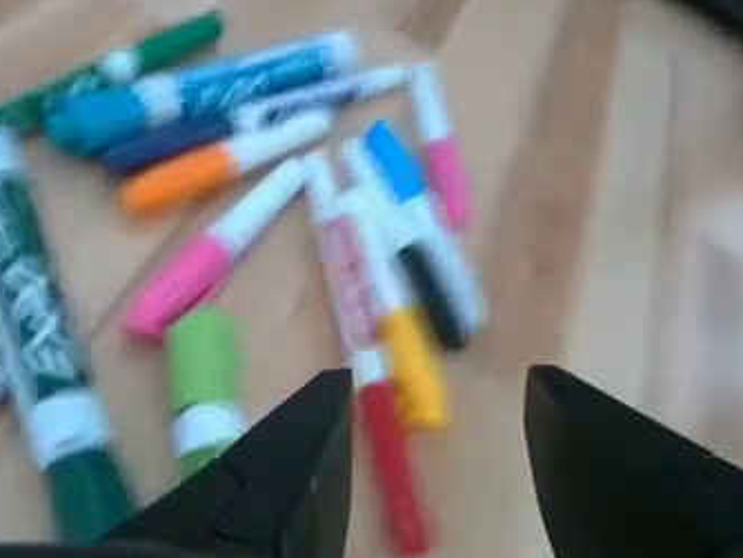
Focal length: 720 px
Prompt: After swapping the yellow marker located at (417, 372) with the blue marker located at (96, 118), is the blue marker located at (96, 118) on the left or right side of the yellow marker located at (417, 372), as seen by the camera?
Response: right

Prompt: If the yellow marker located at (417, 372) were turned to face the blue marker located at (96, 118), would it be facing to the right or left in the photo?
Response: left

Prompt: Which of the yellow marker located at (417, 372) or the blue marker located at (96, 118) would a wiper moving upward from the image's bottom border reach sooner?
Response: the yellow marker

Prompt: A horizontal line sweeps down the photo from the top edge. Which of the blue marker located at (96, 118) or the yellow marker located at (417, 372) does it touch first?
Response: the blue marker

